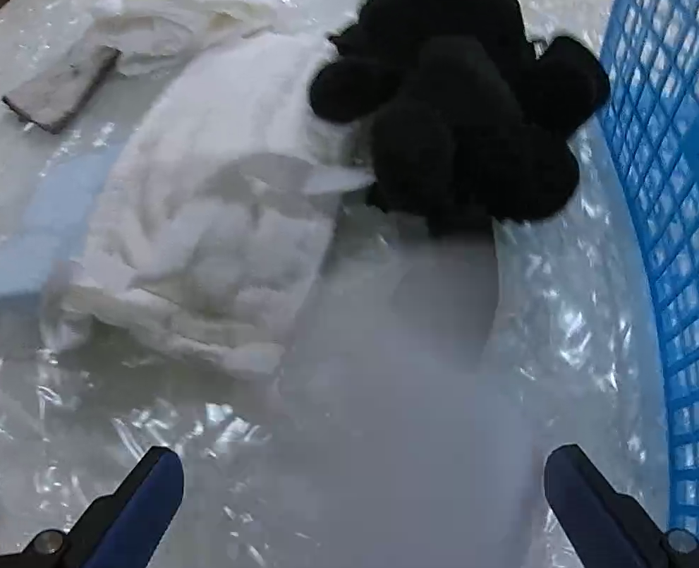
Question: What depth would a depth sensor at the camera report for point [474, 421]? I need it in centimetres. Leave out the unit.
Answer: 10.6

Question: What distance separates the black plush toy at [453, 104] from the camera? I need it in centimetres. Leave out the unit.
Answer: 9.7

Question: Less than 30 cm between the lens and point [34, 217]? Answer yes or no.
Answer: Yes.

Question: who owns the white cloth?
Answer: i can't tell who owns it from the photo.

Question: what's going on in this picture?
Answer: a gripper's two fingers reach over a surface covered in clear plastic, with a dark plush-looking object, a folded white cloth and a blue plastic basket on it, and a blurry grey patch in the middle.

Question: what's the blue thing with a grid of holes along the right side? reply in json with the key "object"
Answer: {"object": "plastic basket"}

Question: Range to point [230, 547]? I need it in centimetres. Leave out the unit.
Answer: 9.5

